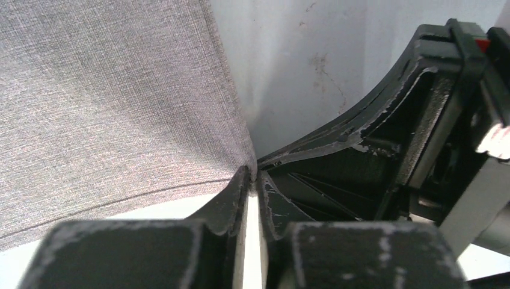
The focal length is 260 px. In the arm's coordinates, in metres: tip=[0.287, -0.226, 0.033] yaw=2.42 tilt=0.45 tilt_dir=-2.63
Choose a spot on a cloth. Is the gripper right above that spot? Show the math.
Cloth: pixel (124, 136)
Going straight down, the gripper lands at: (249, 162)
Error right in the picture ≈ -0.072 m
Error up in the picture ≈ 0.020 m
Picture right, in the arm's axes = (cos(yaw), sin(yaw)) = (cos(2.42), sin(2.42)) = (-0.751, 0.661)
Picture up, in the arm's axes = (-sin(yaw), cos(yaw)) = (-0.661, -0.751)
Move = error right × picture right + error up × picture up = -0.072 × (-0.751, 0.661) + 0.020 × (-0.661, -0.751) = (0.041, -0.063) m
Goal = tip + move = (0.287, -0.226) + (0.041, -0.063) = (0.328, -0.289) m
Distance to move = √(0.041² + (-0.063)²) = 0.075 m
Lined up (within 0.02 m)? 0.075 ≥ 0.02, so no
